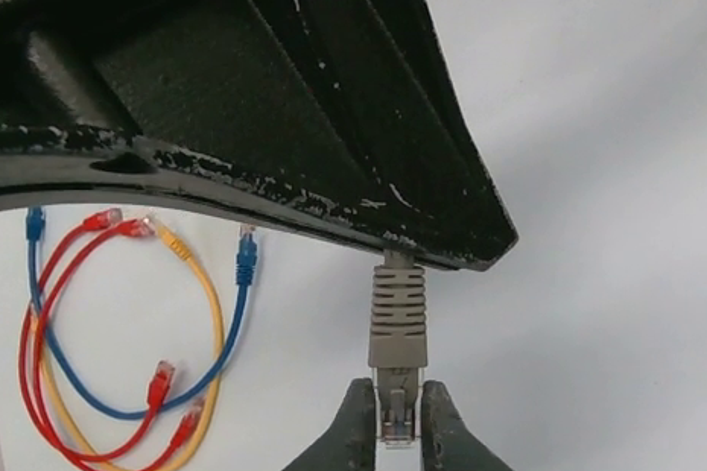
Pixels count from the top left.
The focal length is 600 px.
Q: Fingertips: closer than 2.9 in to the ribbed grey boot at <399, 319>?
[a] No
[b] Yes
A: [b] Yes
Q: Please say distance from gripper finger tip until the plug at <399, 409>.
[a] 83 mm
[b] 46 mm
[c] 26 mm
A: [c] 26 mm
